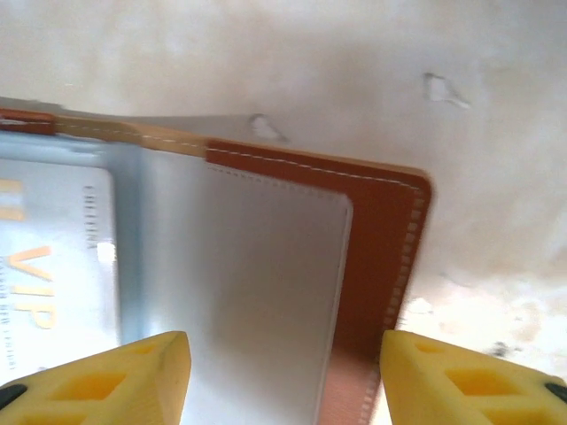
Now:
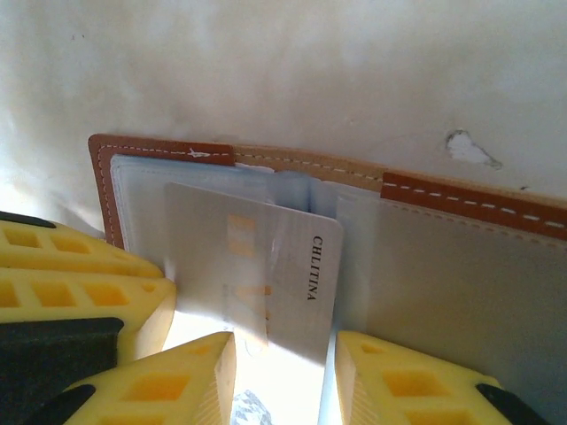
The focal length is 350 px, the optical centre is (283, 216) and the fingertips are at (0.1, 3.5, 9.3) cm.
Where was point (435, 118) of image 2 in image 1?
[241, 104]
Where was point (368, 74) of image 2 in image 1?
[189, 63]
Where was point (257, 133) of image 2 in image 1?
[84, 105]
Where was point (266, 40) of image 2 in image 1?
[91, 15]
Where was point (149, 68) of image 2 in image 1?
out of view
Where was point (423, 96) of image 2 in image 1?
[233, 85]
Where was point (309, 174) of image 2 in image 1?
[140, 145]
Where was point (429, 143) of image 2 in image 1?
[237, 123]
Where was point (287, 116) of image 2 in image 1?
[116, 91]
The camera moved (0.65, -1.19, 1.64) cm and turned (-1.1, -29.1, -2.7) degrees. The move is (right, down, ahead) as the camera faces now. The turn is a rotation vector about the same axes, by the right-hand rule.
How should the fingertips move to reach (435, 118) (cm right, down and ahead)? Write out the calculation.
Same point in image 1: (241, 104)
Lens distortion: small
Without the rotation = (241, 104) rotated by (1.1, 29.1, 2.7) degrees = (433, 90)
Shift in y = 90 - 118 = -28 px
Pixels from centre = 90 - 216 = -126 px
Depth = (focal length * move down - pixels from centre * move ahead) / shift = (350 * (-1.19) - (-126) * 1.64) / (-28) = (-416.5 - (-206.64)) / (-28) = -209.86 / (-28) = 7.5 cm
Right of the camera = (x - centre x) * depth / focal length = (435 - 283) * 7.5 / 350 = 3.3 cm
Down from the camera = (y - centre y) * depth / focal length = (118 - 216) * 7.5 / 350 = -2.1 cm
Offset = (right, down, depth) - fingertips = (3.3, -2.1, 7.5) - (0.1, 3.5, 9.3) = (3.2, -5.6, -1.8) cm
Is that point where the fingertips would close? no
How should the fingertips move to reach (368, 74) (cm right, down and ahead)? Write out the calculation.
Same point in image 1: (189, 63)
Lens distortion: small
Without the rotation = (189, 63) rotated by (1.1, 29.1, 2.7) degrees = (378, 55)
Shift in y = 55 - 74 = -19 px
Pixels from centre = 55 - 216 = -161 px
Depth = (focal length * move down - pixels from centre * move ahead) / shift = (350 * (-1.19) - (-161) * 1.64) / (-19) = (-416.5 - (-264.04)) / (-19) = -152.46 / (-19) = 8.0 cm
Right of the camera = (x - centre x) * depth / focal length = (368 - 283) * 8.0 / 350 = 1.9 cm
Down from the camera = (y - centre y) * depth / focal length = (74 - 216) * 8.0 / 350 = -3.2 cm
Offset = (right, down, depth) - fingertips = (1.9, -3.2, 8.0) - (0.1, 3.5, 9.3) = (1.8, -6.7, -1.3) cm
Is that point where the fingertips would close? no
